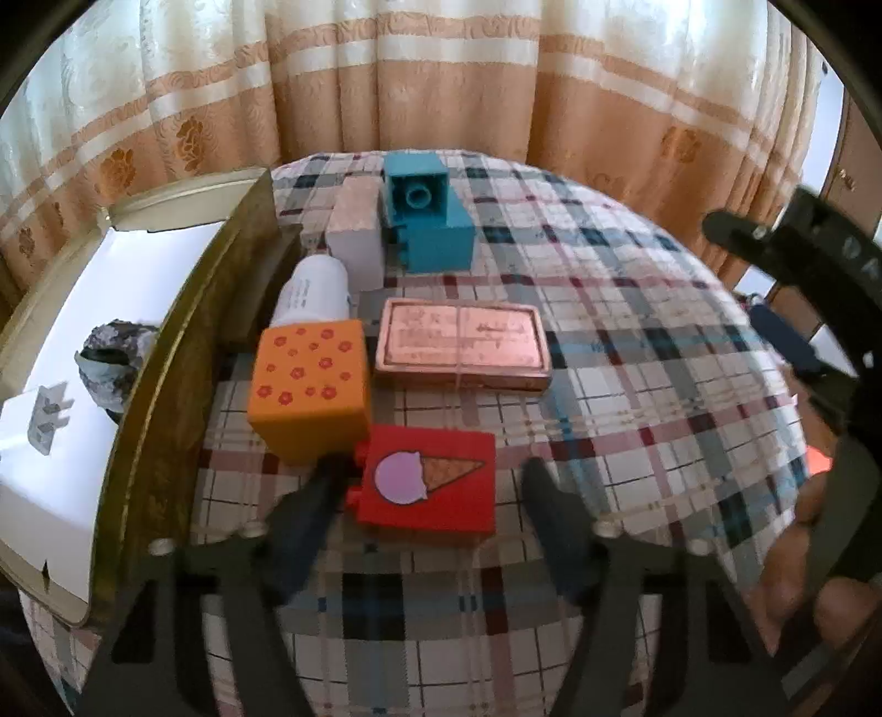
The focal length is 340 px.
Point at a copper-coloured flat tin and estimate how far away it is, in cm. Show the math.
Location: (463, 344)
Endpoints: (378, 339), (548, 348)
Size in the image = √((548 − 378)² + (348 − 339)²) = 170 px
Actual size ≈ 7.3 cm
Distance = focal length × actual size ÷ size in the image = 340 × 7.3 ÷ 170 = 14.6 cm
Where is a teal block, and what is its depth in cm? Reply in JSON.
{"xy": [430, 210], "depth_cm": 17.0}
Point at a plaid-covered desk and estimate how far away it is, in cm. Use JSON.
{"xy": [633, 342], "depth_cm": 16.6}
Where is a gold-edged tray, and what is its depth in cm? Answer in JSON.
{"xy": [165, 397], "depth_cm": 9.6}
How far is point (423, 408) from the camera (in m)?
0.14
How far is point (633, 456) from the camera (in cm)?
12.7
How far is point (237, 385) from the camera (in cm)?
14.4
